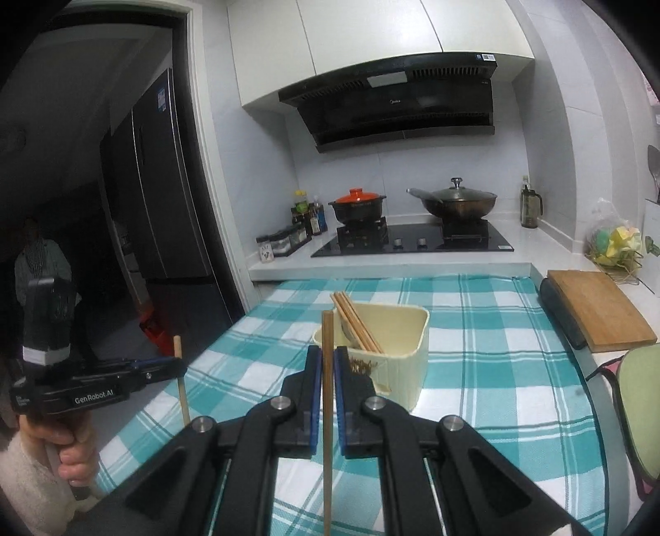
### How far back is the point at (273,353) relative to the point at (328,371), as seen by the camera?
~17.6 in

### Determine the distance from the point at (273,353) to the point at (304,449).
~20.3 in

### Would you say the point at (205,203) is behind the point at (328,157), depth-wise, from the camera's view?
no

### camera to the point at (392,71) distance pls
~25.8 in

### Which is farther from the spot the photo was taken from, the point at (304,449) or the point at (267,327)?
the point at (267,327)

